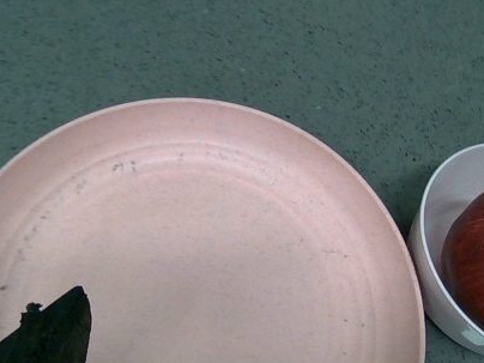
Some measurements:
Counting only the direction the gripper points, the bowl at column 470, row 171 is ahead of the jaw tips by 16cm.
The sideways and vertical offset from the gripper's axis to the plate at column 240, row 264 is 1cm left and 8cm down.
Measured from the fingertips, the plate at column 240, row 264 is 15cm away.
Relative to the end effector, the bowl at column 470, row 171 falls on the right.
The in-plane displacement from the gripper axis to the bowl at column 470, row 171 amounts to 12cm right and 4cm down.
